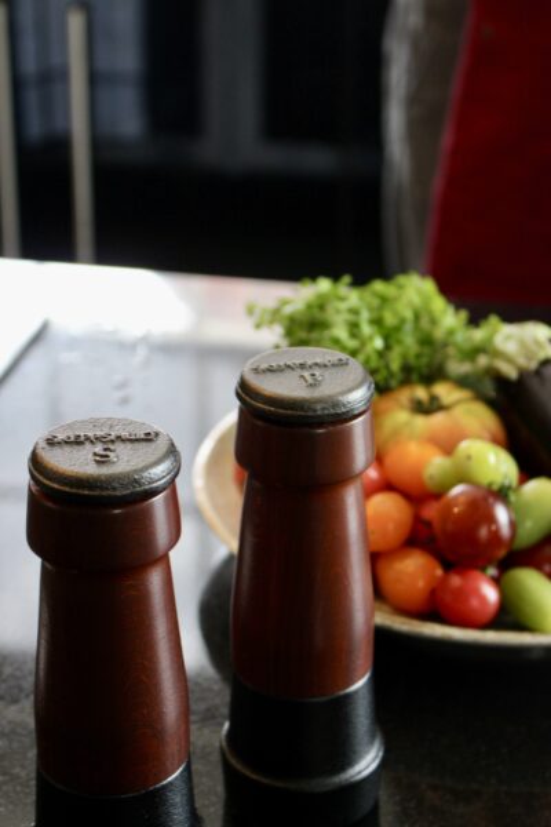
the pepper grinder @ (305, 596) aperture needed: 56 mm
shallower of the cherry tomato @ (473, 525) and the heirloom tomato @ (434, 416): the cherry tomato
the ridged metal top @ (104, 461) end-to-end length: 57 mm
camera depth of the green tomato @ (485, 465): 1004 mm
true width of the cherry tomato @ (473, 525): 39 mm
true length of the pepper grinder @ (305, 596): 195 mm
